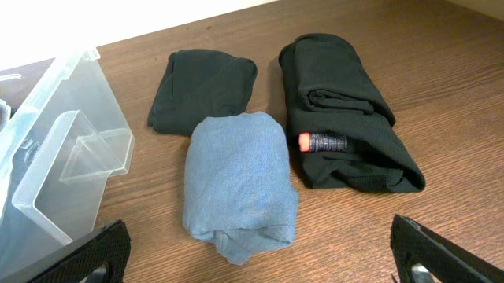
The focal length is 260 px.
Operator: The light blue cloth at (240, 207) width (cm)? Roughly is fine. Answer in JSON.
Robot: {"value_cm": 9}
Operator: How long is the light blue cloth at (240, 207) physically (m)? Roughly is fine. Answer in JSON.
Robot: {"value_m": 0.13}
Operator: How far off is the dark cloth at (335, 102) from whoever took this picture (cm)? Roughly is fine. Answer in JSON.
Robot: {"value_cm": 26}
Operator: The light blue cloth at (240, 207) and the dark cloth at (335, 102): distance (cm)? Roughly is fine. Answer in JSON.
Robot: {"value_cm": 15}
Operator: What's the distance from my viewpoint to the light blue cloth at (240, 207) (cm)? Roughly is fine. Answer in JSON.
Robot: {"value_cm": 18}
